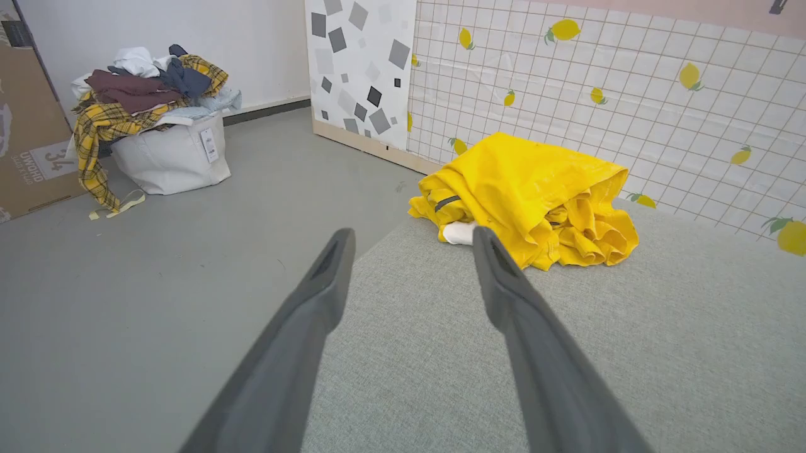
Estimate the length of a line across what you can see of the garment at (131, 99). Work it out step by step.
Real size ≈ 10.6 cm
Opposite edges: (130, 113), (135, 76)
Size in pixels = √((135 − 130)² + (113 − 76)²) = 37 px
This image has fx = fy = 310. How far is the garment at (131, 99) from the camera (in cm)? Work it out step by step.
Depth = focal length × real size / size in pixels = 310 × 10.6 / 37 = 88.8 cm
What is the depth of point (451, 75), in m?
1.046
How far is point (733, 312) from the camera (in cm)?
27.4
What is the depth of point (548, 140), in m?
0.958
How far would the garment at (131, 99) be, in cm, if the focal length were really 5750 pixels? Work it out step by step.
Depth = focal length × real size / size in pixels = 5750 × 10.6 / 37 = 1647.3 cm
